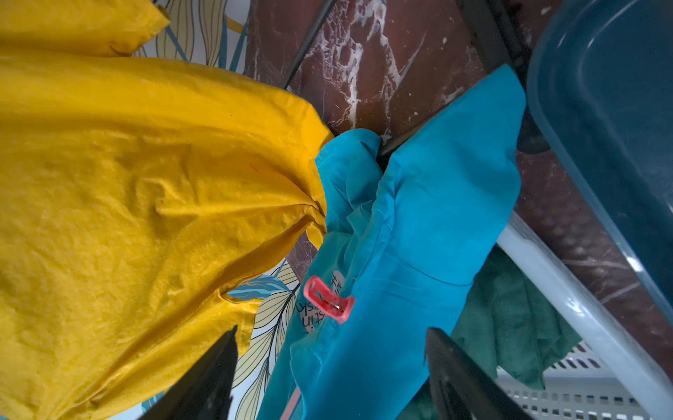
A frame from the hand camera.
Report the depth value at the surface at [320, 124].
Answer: 37.8 cm.
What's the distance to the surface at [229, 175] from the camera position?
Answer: 35.8 cm.
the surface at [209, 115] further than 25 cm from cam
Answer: Yes.
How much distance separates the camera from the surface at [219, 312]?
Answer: 38.8 cm.
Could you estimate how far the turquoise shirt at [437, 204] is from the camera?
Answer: 17.4 cm.
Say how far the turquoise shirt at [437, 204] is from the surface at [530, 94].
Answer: 8.5 cm.
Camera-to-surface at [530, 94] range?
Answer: 15.1 cm.
